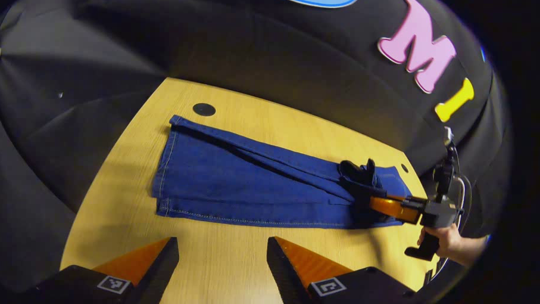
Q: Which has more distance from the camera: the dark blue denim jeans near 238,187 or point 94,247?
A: the dark blue denim jeans near 238,187
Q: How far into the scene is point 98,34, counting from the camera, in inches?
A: 8.6 inches
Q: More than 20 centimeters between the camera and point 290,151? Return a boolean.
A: true
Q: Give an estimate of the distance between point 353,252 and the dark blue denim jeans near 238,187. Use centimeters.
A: 28.4 centimeters
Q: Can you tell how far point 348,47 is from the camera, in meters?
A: 0.347 meters
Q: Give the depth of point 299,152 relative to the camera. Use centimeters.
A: 43.9 centimeters
